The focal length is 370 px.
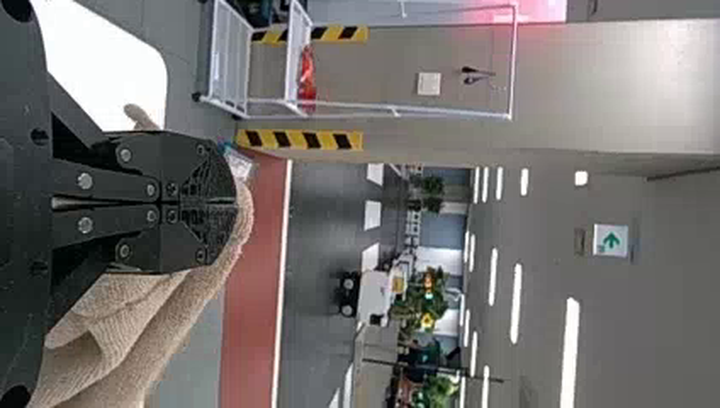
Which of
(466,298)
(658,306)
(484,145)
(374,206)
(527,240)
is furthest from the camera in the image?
(466,298)

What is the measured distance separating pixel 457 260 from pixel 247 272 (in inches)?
543.44

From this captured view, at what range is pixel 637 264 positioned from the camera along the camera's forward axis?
2.614m

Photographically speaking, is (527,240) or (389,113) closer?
(389,113)

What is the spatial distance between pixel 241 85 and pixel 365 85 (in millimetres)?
739

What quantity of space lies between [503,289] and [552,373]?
125.67 inches

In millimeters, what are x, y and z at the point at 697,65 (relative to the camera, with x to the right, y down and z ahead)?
(1643, -669, 1780)

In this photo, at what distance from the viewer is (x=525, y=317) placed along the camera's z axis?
5.484 meters

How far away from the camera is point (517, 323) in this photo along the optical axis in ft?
19.368

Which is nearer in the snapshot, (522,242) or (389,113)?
(389,113)

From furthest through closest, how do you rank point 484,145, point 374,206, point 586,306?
point 374,206 > point 586,306 > point 484,145

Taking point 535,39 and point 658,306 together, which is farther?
point 658,306

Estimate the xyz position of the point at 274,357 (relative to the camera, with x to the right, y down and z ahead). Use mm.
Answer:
(-726, 1312, 3095)

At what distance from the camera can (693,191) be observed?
209.8cm

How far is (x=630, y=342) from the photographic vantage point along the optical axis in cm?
262.9

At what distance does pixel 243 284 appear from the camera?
249.8 centimetres

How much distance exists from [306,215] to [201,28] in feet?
6.877

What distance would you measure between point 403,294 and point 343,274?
3.953 m

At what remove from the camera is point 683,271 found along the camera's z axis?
2141 mm

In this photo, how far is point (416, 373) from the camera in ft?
43.853

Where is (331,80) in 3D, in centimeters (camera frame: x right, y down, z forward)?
(-16.6, -71.7, 216.5)

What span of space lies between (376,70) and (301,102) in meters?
0.530

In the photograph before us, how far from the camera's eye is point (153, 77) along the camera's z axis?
0.565 meters
